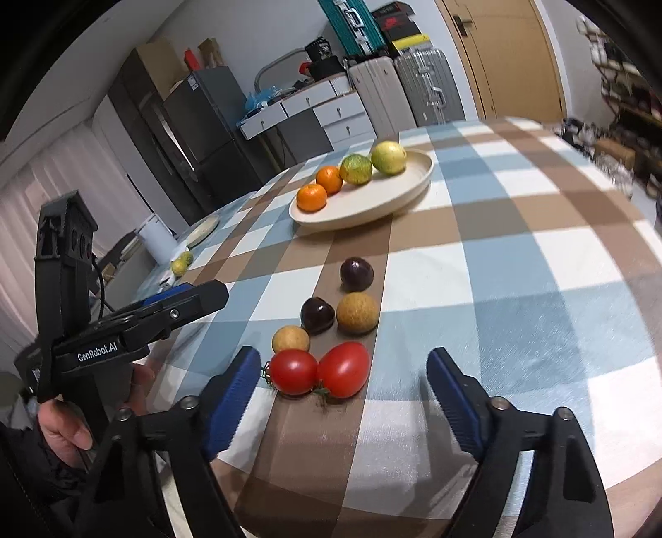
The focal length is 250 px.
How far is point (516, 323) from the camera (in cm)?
12.7
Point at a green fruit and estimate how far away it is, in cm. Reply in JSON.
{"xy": [355, 166], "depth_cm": 31.6}
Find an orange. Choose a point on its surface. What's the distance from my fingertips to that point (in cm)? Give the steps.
Where the fingertips would meet: pixel (344, 356), depth ≈ 12.9 cm
Orange: pixel (311, 197), depth ≈ 32.3 cm
Forward = object depth - fingertip depth = 32.3 - 12.9 = 19.4 cm
Right of the fingertips ≈ -4.3 cm
Down from the fingertips ≈ -15.6 cm
Total distance = √(forward² + right² + down²) = √(19.4² + (-4.3)² + (-15.6)²) = 25.3 cm
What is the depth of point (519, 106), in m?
1.365
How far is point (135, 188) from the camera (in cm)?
228.8
